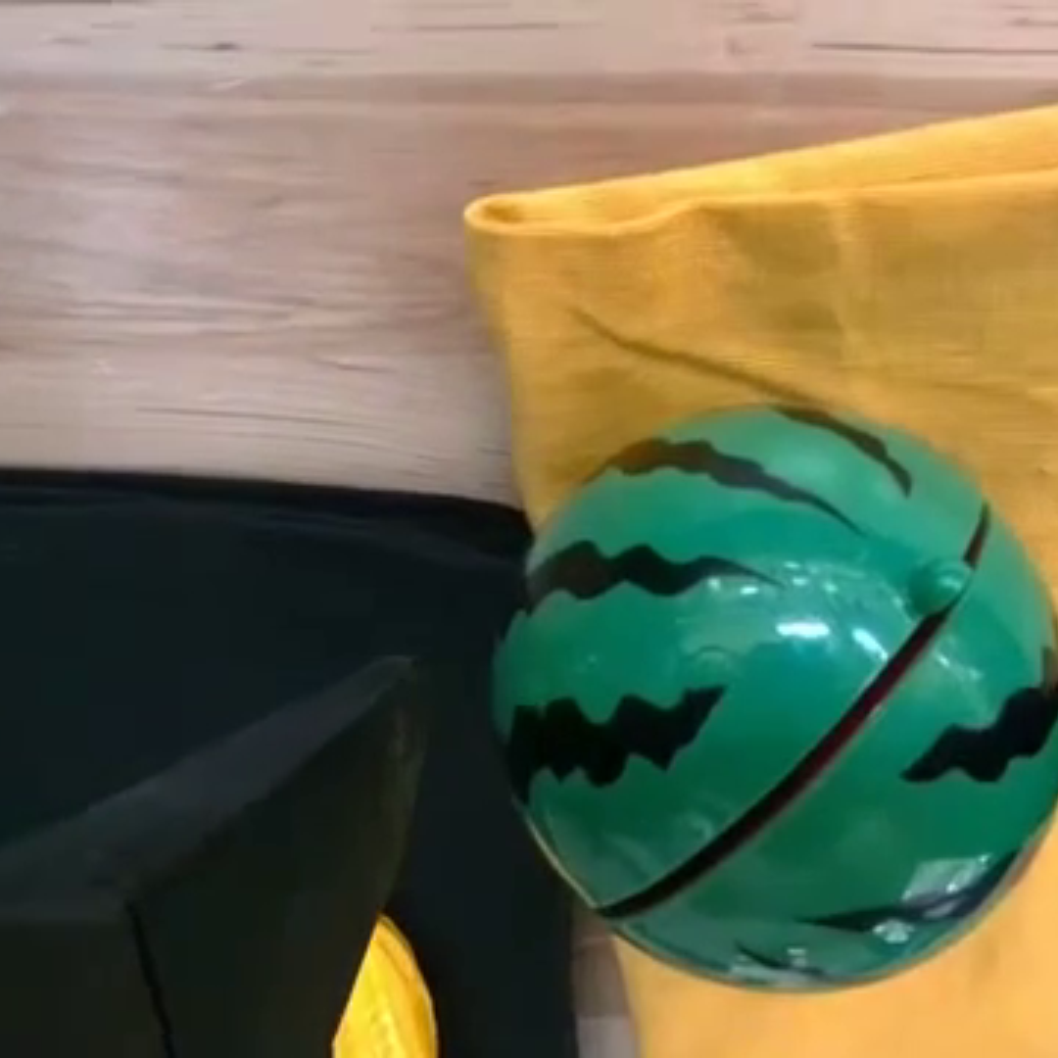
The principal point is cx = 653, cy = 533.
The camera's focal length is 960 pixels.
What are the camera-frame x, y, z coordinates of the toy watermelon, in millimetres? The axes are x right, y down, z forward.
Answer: 10, 14, 79
